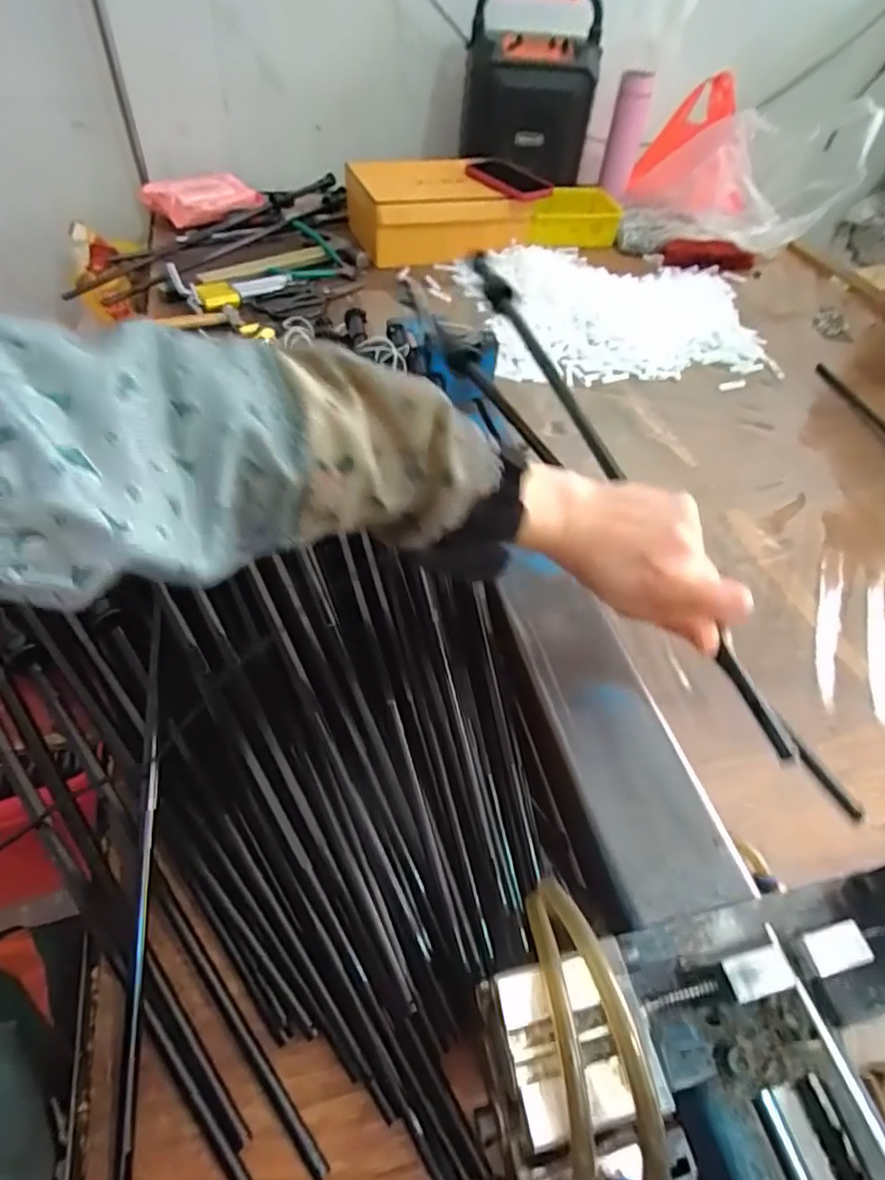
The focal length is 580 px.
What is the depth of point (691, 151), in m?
1.069
